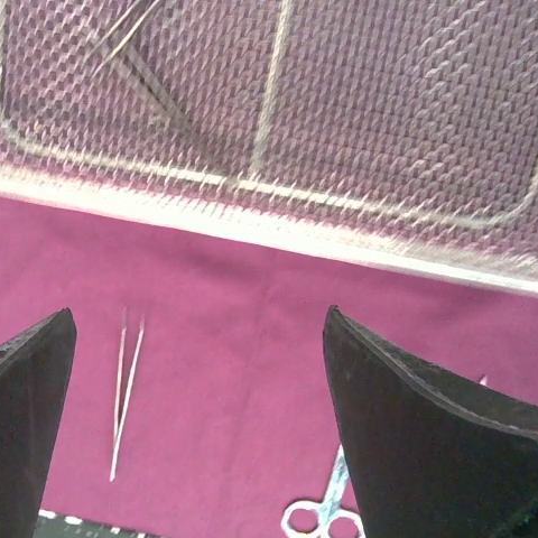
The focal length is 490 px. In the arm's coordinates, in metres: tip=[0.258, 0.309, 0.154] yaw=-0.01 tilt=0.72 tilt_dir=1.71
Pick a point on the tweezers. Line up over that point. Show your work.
Tweezers: at (124, 392)
Where the gripper would land: (229, 256)
Error right in the picture ≈ -0.066 m
Error up in the picture ≈ -0.090 m
Picture right, in the arm's axes = (cos(yaw), sin(yaw)) = (cos(-0.01), sin(-0.01)) = (1.000, -0.010)
Picture up, in the arm's axes = (-sin(yaw), cos(yaw)) = (0.010, 1.000)
Move = error right * picture right + error up * picture up = -0.066 * (1.000, -0.010) + (-0.090) * (0.010, 1.000) = (-0.067, -0.089) m
Goal = tip + move = (0.258, 0.309) + (-0.067, -0.089) = (0.191, 0.220) m
Distance to move = sqrt((-0.067)^2 + (-0.089)^2) = 0.111 m
Lined up before the move (within 0.02 m)? 0.111 >= 0.02, so no
